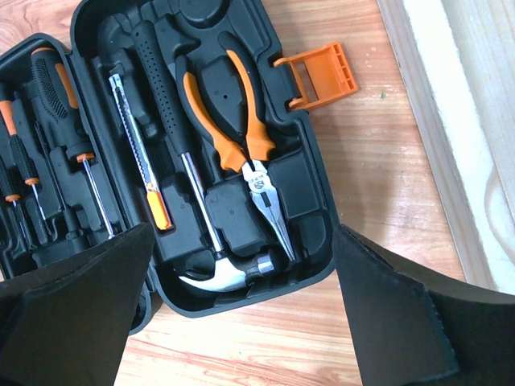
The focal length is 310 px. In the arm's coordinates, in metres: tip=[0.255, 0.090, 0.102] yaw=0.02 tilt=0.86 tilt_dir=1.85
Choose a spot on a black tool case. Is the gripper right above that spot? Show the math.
Black tool case: pixel (188, 26)
Where the gripper would land: (273, 215)
Offset right in the image ≈ -0.066 m
Offset up in the image ≈ 0.137 m
Image right, in the arm's axes = (cos(yaw), sin(yaw)) = (cos(0.02), sin(0.02)) = (1.000, 0.020)
Image up, in the arm's axes = (-sin(yaw), cos(yaw)) = (-0.020, 1.000)
Move = offset right × image right + offset up × image up = -0.066 × (1.000, 0.020) + 0.137 × (-0.020, 1.000) = (-0.069, 0.136) m
New position = tip + move = (0.255, 0.090) + (-0.069, 0.136) = (0.186, 0.226) m
Distance to move = √((-0.069)² + 0.136²) = 0.153 m
Lined up (within 0.02 m)? 0.153 ≥ 0.02, so no
